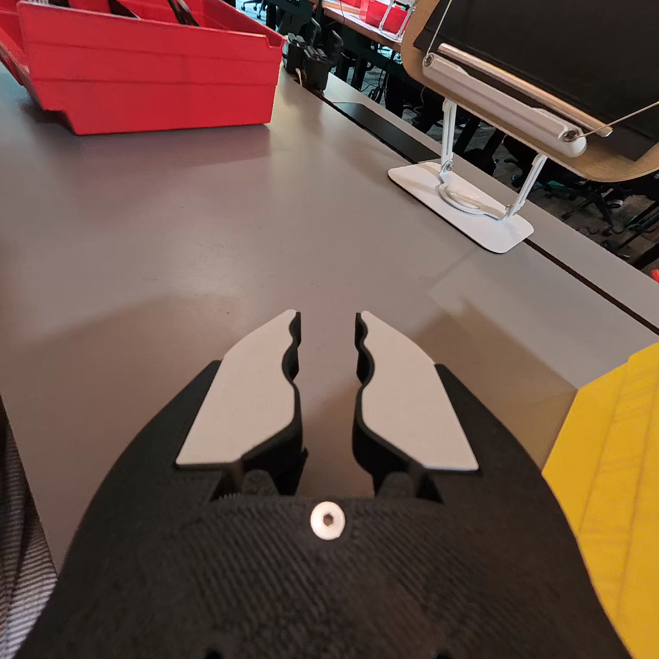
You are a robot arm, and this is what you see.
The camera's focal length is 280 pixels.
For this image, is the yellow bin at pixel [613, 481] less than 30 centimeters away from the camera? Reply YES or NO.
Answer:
YES
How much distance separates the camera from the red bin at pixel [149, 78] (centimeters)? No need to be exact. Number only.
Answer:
31
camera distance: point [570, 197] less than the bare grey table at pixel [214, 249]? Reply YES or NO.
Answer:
NO
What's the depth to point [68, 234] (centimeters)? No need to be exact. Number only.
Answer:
23
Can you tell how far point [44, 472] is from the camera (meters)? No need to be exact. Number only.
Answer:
0.14
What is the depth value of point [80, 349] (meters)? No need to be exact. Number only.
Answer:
0.18
